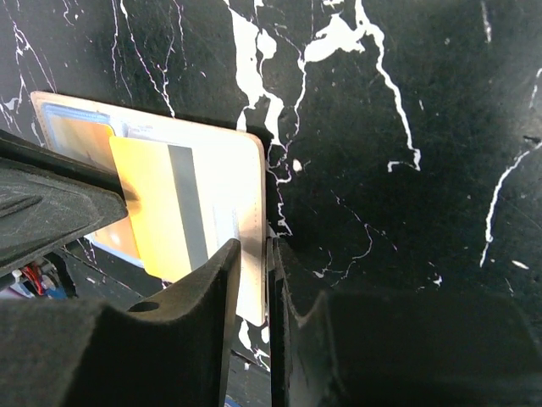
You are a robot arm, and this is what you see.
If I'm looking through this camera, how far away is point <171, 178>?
0.153 metres or so.
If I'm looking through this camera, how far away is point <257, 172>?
0.131 metres or so.
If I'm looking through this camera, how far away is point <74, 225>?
0.154 metres or so.
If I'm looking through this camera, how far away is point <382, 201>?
0.116 metres or so.
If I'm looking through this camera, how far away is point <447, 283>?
0.118 metres or so.
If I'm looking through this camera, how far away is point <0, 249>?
0.146 metres or so.
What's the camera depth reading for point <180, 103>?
Somewhere near 0.142 metres.
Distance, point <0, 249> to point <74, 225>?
0.031 metres or so.
